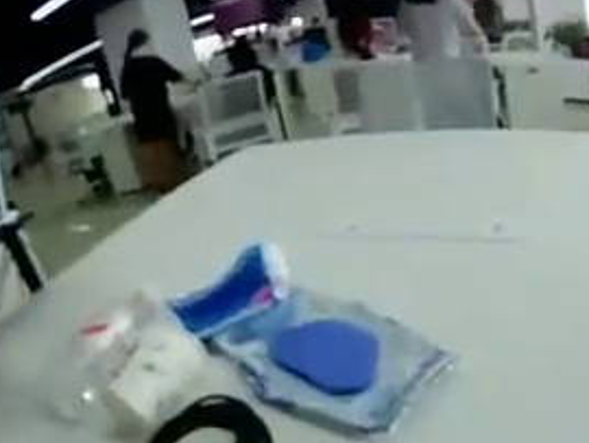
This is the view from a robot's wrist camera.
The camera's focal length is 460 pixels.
* **viewer distance to the blue pack at pixel (234, 289):** 46 centimetres.
* **depth reading for the white roll at pixel (153, 372):** 34 centimetres.
* **range to the surface at (363, 441):** 29 centimetres.
